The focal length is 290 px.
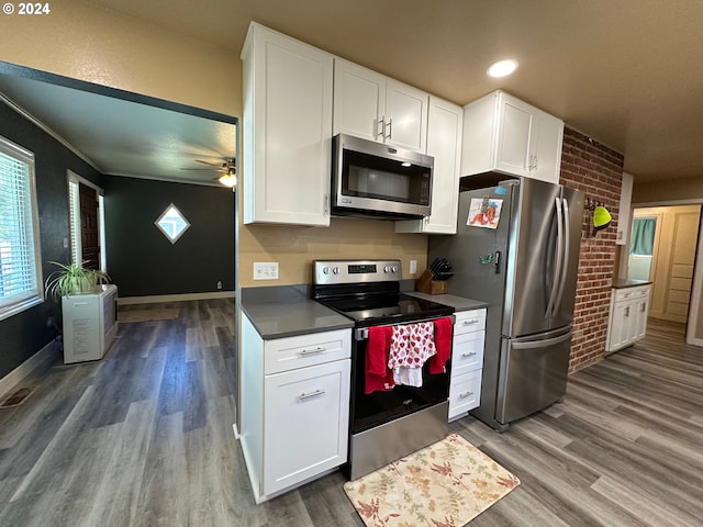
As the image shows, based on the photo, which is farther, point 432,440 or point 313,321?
point 432,440

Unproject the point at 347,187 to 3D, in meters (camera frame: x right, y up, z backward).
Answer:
(-0.02, 0.46, -1.73)

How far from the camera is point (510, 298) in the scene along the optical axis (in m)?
2.02

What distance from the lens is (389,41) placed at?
1593 millimetres

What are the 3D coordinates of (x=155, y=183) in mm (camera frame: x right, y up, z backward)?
(-3783, 1536, -5539)

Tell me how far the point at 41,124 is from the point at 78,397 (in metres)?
2.84

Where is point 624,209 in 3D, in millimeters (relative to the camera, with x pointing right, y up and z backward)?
(3759, 749, -3953)

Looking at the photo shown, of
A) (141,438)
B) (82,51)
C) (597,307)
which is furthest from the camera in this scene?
(597,307)

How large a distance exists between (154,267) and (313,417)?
5592 millimetres

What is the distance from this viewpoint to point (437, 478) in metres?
1.68

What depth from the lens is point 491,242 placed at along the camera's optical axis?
2.11m

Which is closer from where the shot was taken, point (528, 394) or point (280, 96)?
point (280, 96)

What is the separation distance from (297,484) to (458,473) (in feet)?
3.11

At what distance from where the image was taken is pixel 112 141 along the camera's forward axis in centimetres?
354

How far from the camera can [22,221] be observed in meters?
2.77

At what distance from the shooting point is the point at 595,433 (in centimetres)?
213

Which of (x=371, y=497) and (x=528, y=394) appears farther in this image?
(x=528, y=394)

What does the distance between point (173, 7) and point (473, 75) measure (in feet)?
5.71

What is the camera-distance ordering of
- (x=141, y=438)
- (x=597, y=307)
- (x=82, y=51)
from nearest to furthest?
(x=82, y=51)
(x=141, y=438)
(x=597, y=307)

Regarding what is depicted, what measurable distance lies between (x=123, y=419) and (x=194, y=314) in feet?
10.1

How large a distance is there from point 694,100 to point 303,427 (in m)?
3.44

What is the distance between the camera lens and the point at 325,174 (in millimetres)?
1744

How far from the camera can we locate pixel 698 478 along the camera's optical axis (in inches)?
68.5
